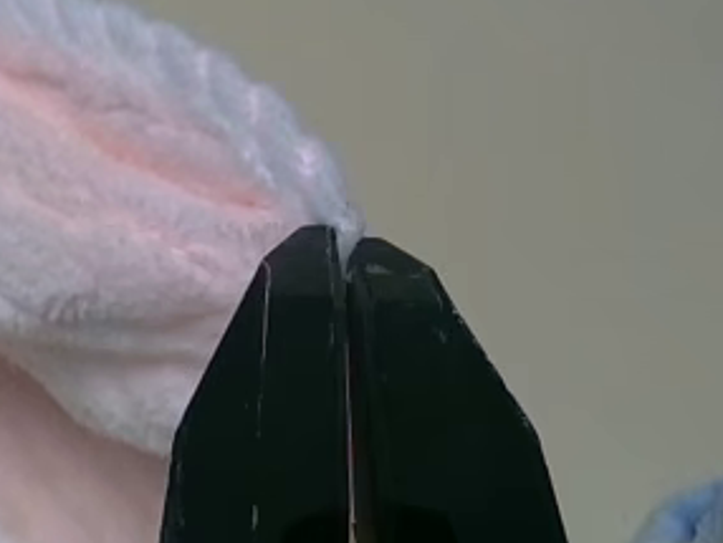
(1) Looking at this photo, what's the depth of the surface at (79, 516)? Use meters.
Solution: That's 0.231 meters.
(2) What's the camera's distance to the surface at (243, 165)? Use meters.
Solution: It's about 0.133 meters away.
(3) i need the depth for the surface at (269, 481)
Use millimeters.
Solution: I'd say 83 millimeters.
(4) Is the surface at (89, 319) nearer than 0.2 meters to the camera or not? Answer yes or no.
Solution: yes
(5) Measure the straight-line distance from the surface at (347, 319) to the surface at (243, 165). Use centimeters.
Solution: About 3.6 centimeters, straight-line.
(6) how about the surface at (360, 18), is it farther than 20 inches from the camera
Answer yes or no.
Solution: no
